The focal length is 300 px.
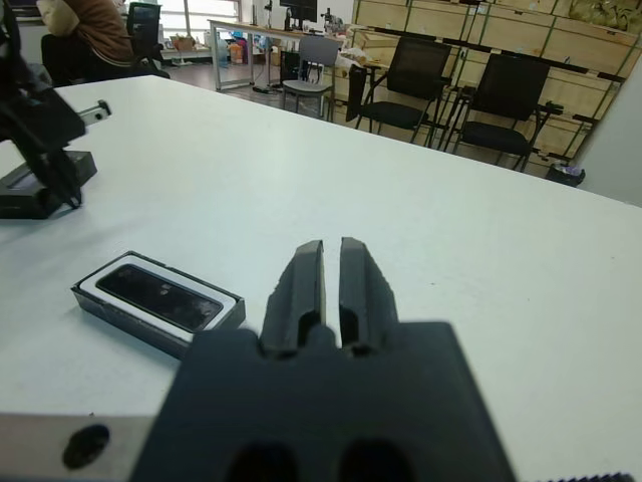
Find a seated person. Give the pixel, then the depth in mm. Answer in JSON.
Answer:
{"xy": [91, 30], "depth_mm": 1787}

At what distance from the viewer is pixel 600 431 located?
0.605 feet

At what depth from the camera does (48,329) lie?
194 mm

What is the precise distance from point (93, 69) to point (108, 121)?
2.057 meters

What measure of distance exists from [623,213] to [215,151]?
68.0 centimetres

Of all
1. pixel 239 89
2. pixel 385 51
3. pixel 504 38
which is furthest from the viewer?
pixel 239 89

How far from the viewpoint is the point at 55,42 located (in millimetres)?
1769

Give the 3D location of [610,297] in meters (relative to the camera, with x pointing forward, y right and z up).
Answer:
(0.301, 0.287, -0.041)

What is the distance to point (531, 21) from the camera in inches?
77.33

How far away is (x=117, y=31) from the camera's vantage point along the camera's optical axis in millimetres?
1896

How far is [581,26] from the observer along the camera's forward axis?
6.101 feet

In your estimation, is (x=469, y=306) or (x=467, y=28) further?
(x=467, y=28)

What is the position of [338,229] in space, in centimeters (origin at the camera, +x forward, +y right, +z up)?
(33.7, 0.8, 3.2)

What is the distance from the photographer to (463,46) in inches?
86.97

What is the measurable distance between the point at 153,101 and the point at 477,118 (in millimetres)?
2378

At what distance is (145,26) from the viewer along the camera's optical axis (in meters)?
2.161

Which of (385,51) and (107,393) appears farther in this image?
(385,51)

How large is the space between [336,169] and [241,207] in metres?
0.188
